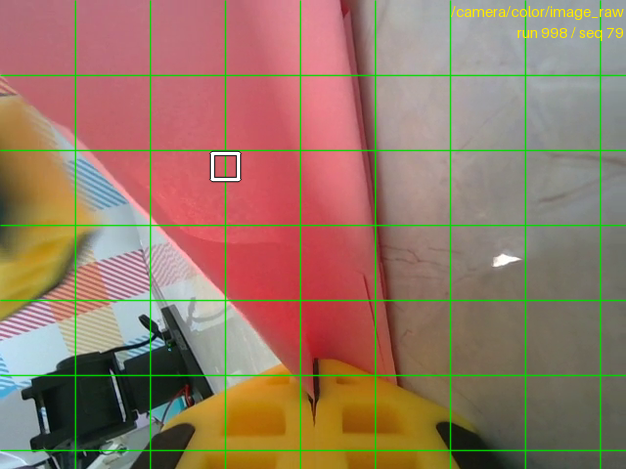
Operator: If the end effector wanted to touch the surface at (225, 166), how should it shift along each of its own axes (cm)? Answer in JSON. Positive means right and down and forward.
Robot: {"right_cm": -1.6, "down_cm": -5.3, "forward_cm": -0.1}
